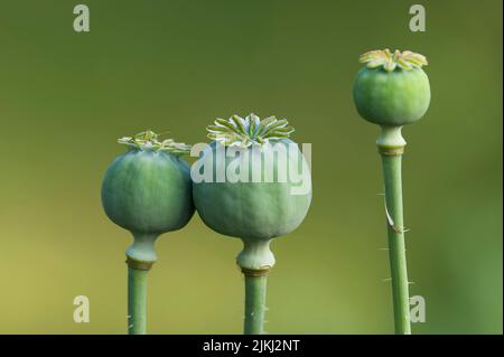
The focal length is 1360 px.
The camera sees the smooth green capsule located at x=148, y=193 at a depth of 46.6cm.
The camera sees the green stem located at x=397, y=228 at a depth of 47.1cm.
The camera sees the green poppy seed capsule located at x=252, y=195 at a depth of 45.6cm.
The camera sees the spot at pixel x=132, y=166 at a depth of 47.2cm.
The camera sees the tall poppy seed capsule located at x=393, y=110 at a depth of 48.1cm.
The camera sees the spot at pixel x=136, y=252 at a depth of 47.4cm.
